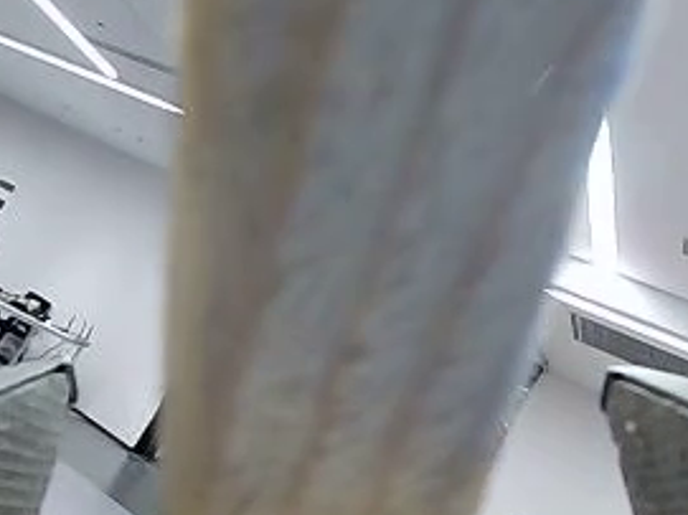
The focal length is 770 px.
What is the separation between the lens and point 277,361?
0.196ft

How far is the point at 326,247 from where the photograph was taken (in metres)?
0.057

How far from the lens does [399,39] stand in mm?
52

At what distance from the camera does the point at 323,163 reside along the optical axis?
0.178ft

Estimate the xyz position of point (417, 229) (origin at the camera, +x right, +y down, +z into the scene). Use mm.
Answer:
(5, -2, 58)

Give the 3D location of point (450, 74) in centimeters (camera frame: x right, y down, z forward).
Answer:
(0.7, -1.2, 5.3)

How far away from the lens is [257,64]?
0.052 m

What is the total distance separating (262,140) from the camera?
54 millimetres

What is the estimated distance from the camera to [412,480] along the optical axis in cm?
6.7

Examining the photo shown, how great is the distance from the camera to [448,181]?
0.057 meters

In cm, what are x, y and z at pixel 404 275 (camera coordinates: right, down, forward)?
(0.5, 0.1, 5.9)

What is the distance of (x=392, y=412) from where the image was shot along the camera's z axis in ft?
0.208
